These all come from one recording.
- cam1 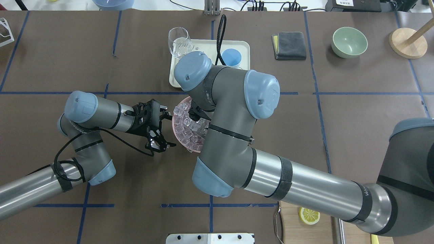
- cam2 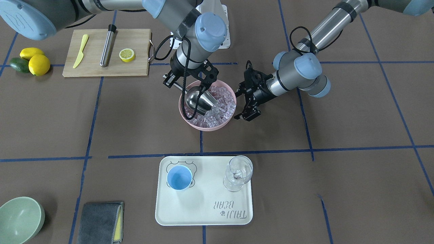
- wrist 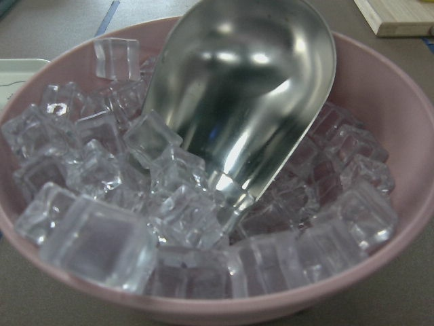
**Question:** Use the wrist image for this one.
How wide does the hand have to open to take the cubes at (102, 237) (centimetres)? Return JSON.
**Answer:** {"answer_cm": 3.1}

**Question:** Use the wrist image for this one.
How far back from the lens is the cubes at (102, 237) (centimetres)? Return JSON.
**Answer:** {"answer_cm": 9.3}

